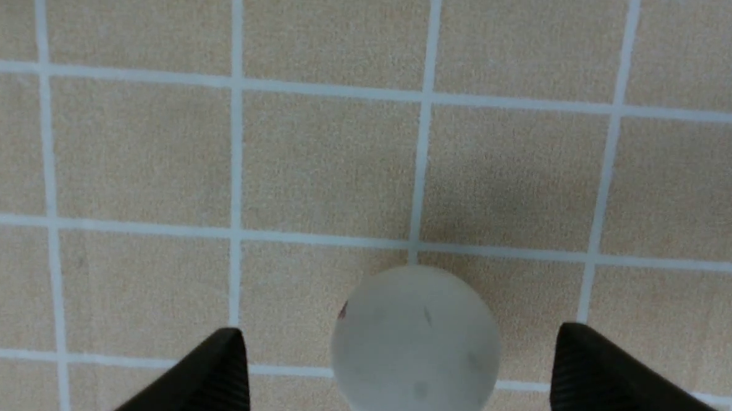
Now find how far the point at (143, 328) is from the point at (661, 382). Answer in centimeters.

12.6 centimeters

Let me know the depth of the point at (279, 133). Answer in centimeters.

14.3 centimeters

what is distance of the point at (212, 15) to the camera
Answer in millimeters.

138 millimeters

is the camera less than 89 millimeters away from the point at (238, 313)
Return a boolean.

False

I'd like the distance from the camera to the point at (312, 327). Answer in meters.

0.152 meters

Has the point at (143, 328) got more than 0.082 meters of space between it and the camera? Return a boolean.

True

